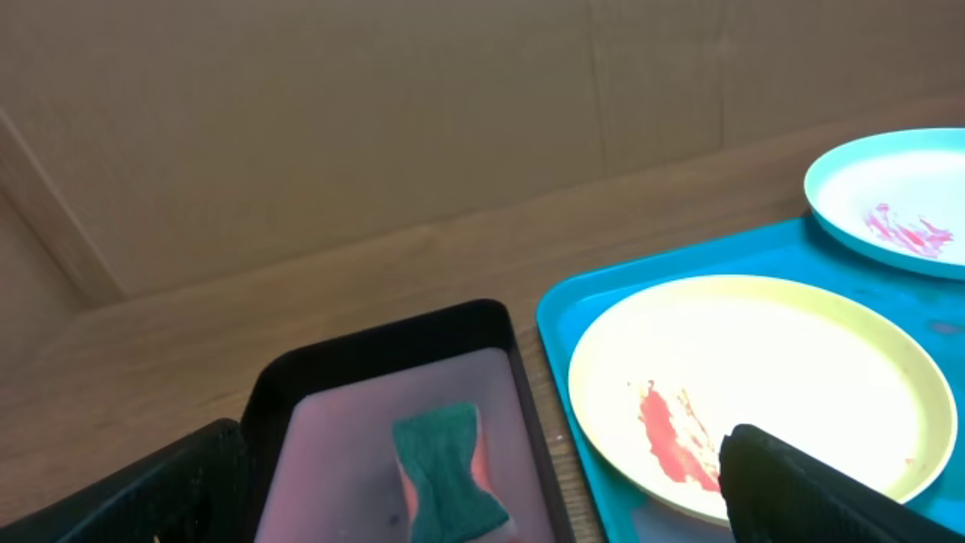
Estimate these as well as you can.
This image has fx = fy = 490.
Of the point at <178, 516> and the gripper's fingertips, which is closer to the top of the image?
The gripper's fingertips are nearer the top of the image than the point at <178, 516>.
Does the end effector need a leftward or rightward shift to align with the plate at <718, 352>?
Right for the plate at <718, 352>.
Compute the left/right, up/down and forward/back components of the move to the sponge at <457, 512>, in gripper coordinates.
Move 1.2 cm left, 13.6 cm down and 9.1 cm forward.
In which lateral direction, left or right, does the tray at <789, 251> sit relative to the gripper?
I'd say right.
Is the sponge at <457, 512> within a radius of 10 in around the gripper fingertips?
yes
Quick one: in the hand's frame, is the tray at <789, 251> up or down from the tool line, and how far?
In the tool frame, the vertical correction needed to align with the tray at <789, 251> is 8.3 cm down.
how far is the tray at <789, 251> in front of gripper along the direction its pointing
That'd be 28.7 cm.
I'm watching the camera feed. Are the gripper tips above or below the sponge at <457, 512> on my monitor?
In the photo, the gripper tips are above the sponge at <457, 512>.
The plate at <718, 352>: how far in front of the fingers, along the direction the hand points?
That'd be 19.0 cm.
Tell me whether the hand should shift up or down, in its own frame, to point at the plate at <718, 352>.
To aim directly at the plate at <718, 352>, the end effector must shift, in its own frame, down.
